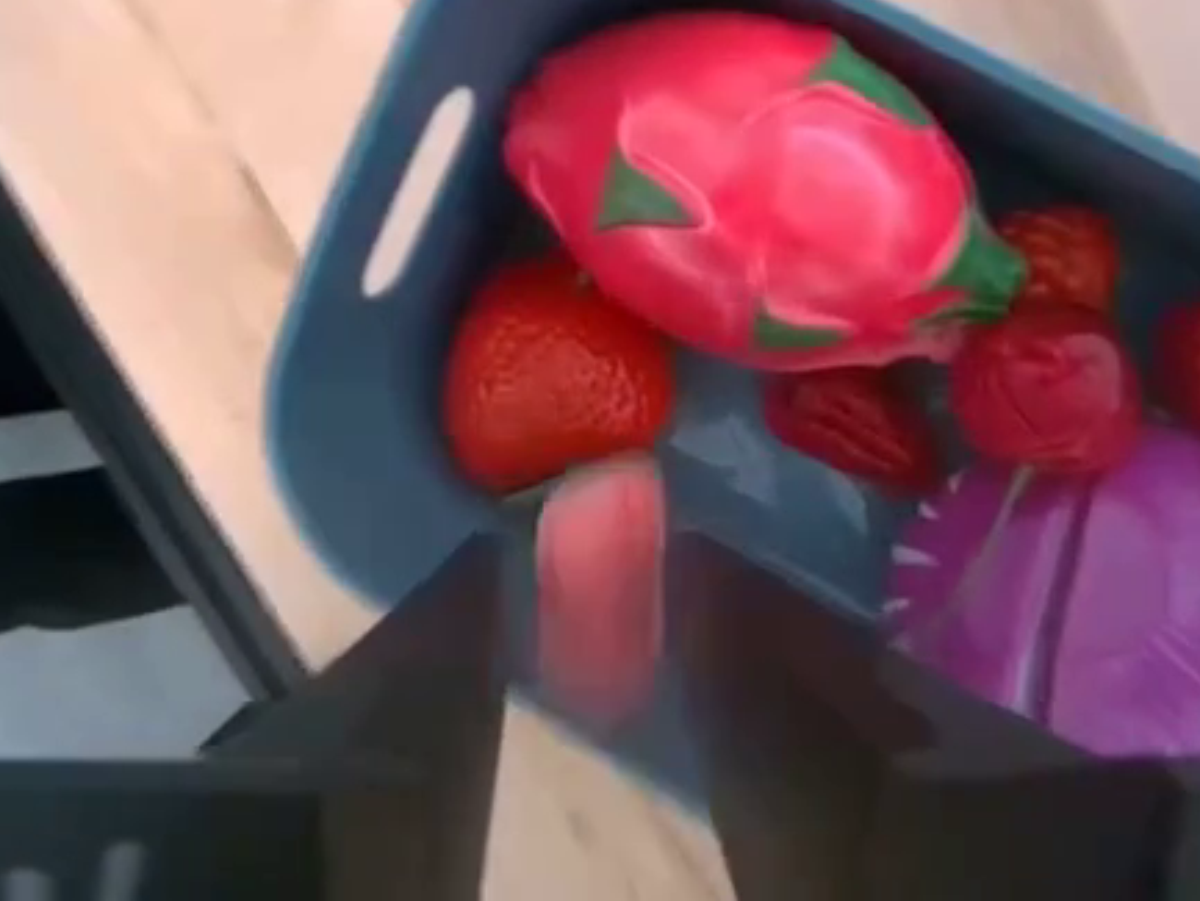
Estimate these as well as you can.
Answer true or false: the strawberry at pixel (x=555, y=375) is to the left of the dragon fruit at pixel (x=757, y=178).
true
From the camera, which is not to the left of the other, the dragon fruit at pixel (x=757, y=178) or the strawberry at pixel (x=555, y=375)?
the dragon fruit
